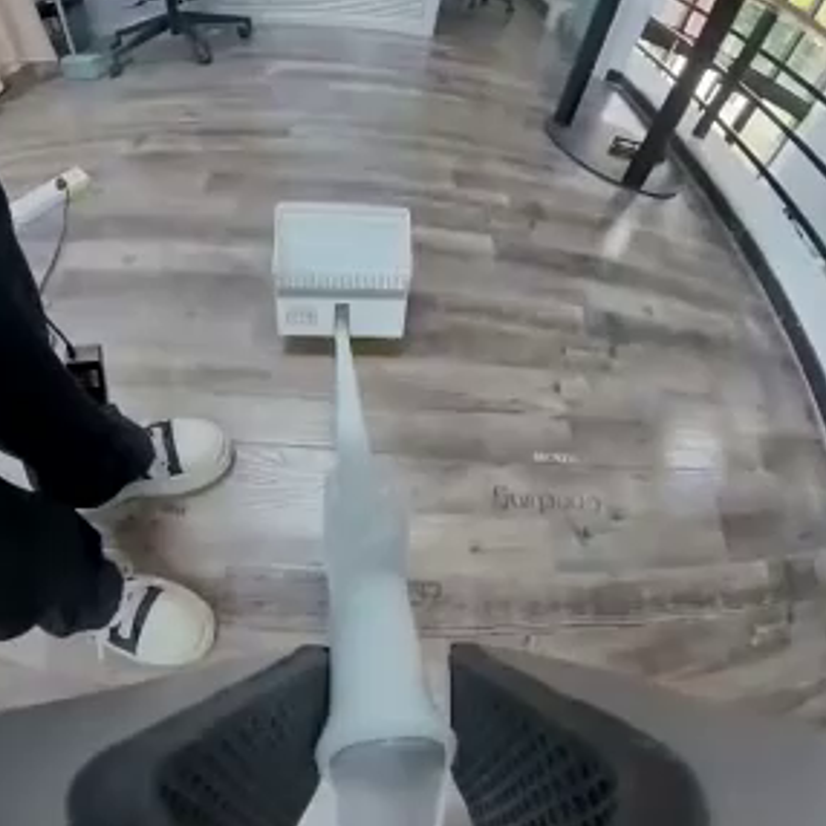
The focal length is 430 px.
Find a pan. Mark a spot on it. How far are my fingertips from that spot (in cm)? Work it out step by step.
Where the fingertips would meet: at (368, 635), depth: about 10.7 cm
Pan: at (345, 270), depth: about 70.5 cm
Forward = object depth - fingertip depth = 70.5 - 10.7 = 59.8 cm
Right of the fingertips: about -7.7 cm
Down from the fingertips: about -32.4 cm
Total distance = sqrt(forward^2 + right^2 + down^2) = sqrt(59.8^2 + (-7.7)^2 + (-32.4)^2) = 68.4 cm
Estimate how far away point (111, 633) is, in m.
0.48
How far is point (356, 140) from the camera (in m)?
1.13
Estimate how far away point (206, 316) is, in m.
0.79
